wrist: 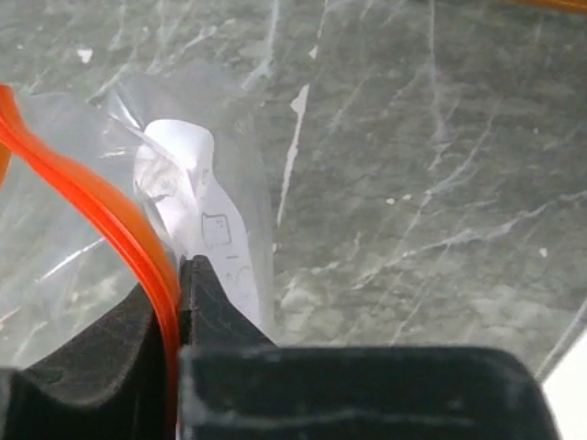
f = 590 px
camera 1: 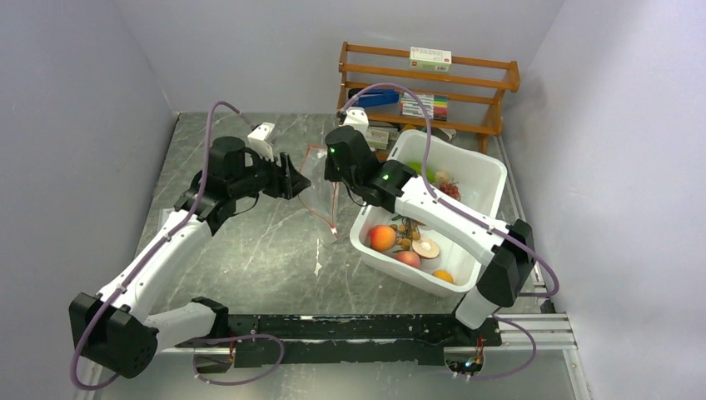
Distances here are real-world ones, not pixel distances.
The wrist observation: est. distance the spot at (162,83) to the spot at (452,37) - 203 mm
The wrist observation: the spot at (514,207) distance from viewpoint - 383 mm
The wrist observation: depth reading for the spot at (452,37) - 403 mm
